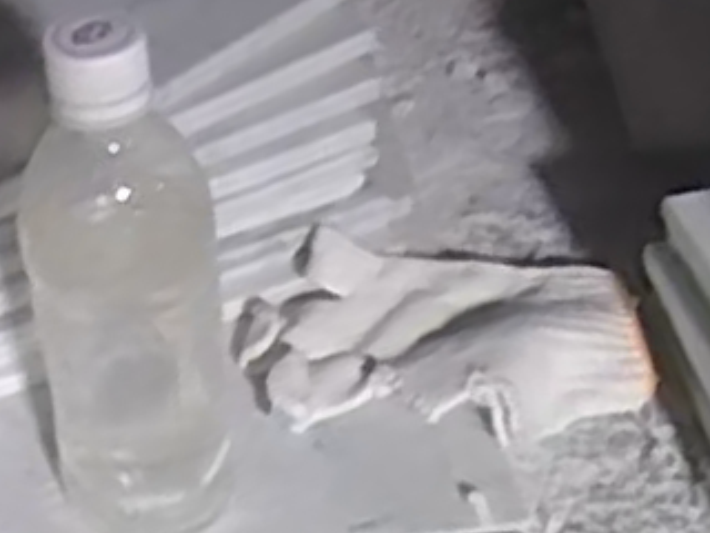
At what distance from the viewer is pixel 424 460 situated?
54.4 centimetres

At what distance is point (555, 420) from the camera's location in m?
0.569

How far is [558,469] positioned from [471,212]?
15.8 cm

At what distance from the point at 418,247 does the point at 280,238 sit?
67mm

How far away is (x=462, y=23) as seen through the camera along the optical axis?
31.03 inches

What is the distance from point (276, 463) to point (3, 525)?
10.9cm

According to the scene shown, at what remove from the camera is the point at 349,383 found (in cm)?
57.2

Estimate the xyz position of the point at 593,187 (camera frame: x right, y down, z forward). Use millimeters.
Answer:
(108, -36, 673)

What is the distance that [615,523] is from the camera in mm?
542

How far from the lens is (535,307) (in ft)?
1.956

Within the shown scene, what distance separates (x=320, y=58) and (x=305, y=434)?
0.536 feet

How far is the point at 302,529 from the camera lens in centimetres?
52.3

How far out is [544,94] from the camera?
0.732m

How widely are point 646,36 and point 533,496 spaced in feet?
0.956

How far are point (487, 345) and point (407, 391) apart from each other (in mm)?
36

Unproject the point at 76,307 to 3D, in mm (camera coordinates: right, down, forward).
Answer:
(-89, 13, 442)

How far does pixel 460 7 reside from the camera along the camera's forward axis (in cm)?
80.2

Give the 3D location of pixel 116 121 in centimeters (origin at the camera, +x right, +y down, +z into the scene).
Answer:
(-7.0, -4.3, 40.5)
